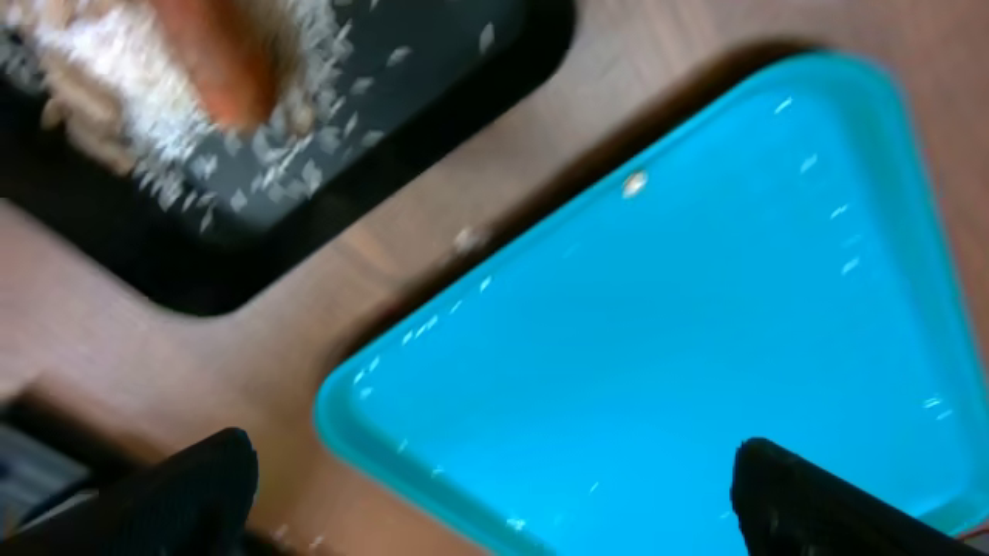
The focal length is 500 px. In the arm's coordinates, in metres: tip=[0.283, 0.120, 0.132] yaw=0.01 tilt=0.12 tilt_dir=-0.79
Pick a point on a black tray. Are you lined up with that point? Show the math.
Black tray: pixel (435, 99)
Going straight down, the gripper lands at: (466, 188)
Gap right in the picture ≈ -0.012 m
Gap up in the picture ≈ 0.038 m
Picture right, in the arm's axes = (cos(yaw), sin(yaw)) = (cos(0.01), sin(0.01)) = (1.000, 0.010)
Picture up, in the arm's axes = (-sin(yaw), cos(yaw)) = (-0.010, 1.000)
Move = gap right × picture right + gap up × picture up = -0.012 × (1.000, 0.010) + 0.038 × (-0.010, 1.000) = (-0.012, 0.038) m
New position = tip + move = (0.283, 0.120) + (-0.012, 0.038) = (0.271, 0.158) m
Distance to move = √((-0.012)² + 0.038²) = 0.040 m
Lined up (within 0.02 m)? 0.040 ≥ 0.02, so no
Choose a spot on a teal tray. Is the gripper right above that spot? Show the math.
Teal tray: pixel (722, 308)
Going straight down, the gripper lands at: (466, 188)
Gap right in the picture ≈ 0.129 m
Gap up in the picture ≈ -0.065 m
Picture right, in the arm's axes = (cos(yaw), sin(yaw)) = (cos(0.01), sin(0.01)) = (1.000, 0.010)
Picture up, in the arm's axes = (-sin(yaw), cos(yaw)) = (-0.010, 1.000)
Move = gap right × picture right + gap up × picture up = 0.129 × (1.000, 0.010) + (-0.065) × (-0.010, 1.000) = (0.130, -0.064) m
New position = tip + move = (0.283, 0.120) + (0.130, -0.064) = (0.413, 0.056) m
Distance to move = √(0.130² + (-0.064)²) = 0.145 m
Lined up (within 0.02 m)? 0.145 ≥ 0.02, so no
